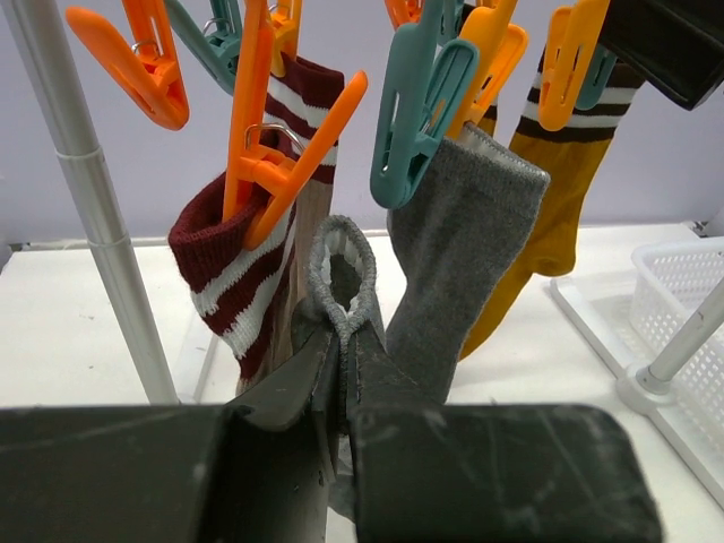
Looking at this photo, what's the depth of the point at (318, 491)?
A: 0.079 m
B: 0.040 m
A
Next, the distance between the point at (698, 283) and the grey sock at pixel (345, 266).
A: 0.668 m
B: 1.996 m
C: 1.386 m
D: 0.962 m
A
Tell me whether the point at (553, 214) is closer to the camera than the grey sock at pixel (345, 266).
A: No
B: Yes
A
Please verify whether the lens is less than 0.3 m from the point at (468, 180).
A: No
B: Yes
B
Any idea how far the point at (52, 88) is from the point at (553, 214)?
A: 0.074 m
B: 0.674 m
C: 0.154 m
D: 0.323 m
D
